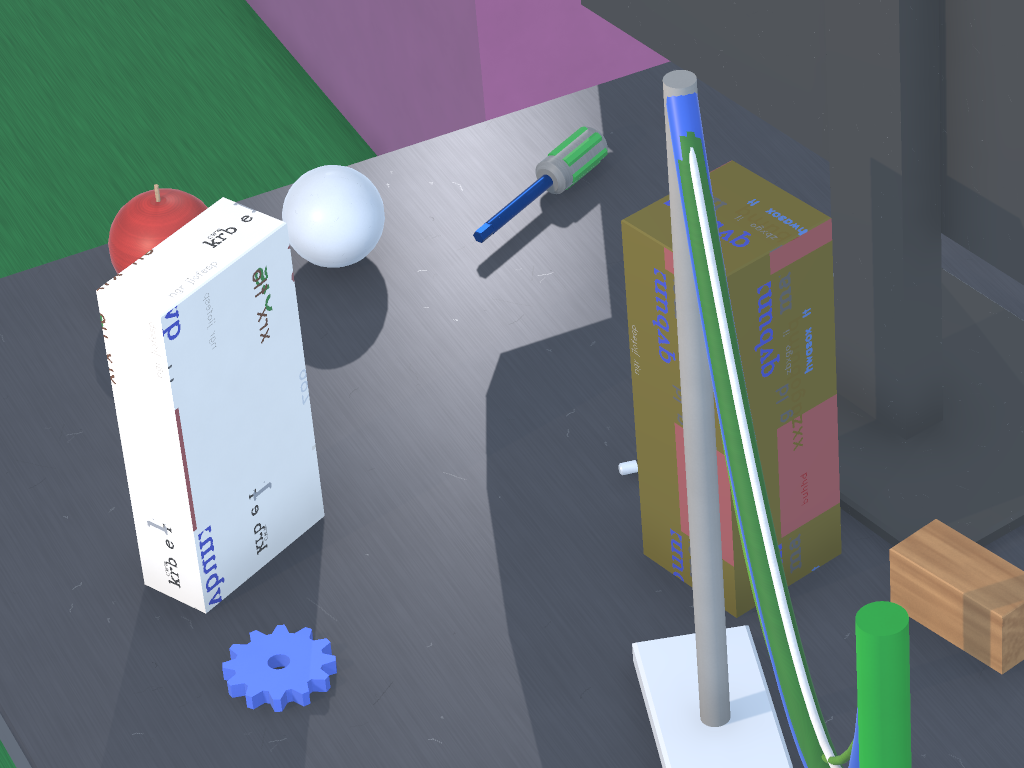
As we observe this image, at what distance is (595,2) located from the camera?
2.196 m

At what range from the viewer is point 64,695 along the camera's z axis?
1975 mm

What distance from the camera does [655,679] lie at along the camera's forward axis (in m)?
1.930

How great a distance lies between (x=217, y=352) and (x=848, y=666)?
0.340 m

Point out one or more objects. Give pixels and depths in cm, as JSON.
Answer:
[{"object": "ball", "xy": [333, 216], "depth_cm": 220.8}, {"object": "screwdriver", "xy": [553, 175], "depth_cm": 227.4}]

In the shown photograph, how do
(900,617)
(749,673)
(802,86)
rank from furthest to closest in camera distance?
(802,86) → (749,673) → (900,617)

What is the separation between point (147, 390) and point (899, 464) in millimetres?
390

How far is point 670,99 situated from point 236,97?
2248 mm

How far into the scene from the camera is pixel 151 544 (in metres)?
2.014

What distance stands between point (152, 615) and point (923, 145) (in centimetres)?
44.7

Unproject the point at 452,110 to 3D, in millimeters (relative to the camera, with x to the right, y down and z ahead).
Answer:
(-52, -240, 3557)

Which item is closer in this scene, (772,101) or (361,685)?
(361,685)

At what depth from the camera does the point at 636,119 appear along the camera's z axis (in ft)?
7.688

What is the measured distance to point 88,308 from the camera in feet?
7.324

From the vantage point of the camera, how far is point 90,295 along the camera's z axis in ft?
7.356

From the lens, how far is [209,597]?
2013mm

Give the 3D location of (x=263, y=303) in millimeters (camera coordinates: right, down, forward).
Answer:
(-121, -39, 1967)

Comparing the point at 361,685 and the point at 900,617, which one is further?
the point at 361,685
